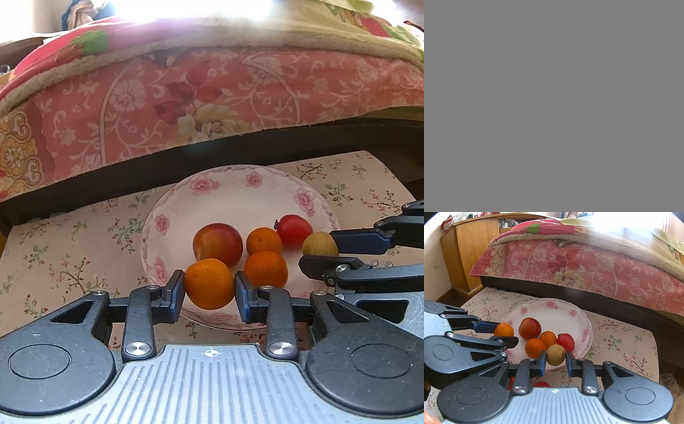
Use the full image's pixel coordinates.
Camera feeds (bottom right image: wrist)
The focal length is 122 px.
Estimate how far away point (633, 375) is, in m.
0.063
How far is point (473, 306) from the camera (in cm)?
32.2
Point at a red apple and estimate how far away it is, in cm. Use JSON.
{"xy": [530, 328], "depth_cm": 21.3}
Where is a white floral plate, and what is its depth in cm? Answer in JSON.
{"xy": [562, 316], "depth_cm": 27.1}
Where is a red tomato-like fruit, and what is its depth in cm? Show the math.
Pixel: (565, 341)
Edges: (558, 335), (574, 347)
Apparent size = √((574 − 558)² + (347 − 335)²) = 20 px
Physical size ≈ 3.5 cm
Depth = focal length × physical size ÷ apparent size = 122 × 3.5 ÷ 20 = 21.4 cm
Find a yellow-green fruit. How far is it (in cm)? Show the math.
Pixel: (556, 355)
Edges: (556, 344), (556, 366)
Apparent size = 366 − 344 = 22 px
Physical size ≈ 2.6 cm
Depth = focal length × physical size ÷ apparent size = 122 × 2.6 ÷ 22 = 14.4 cm
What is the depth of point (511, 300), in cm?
33.9
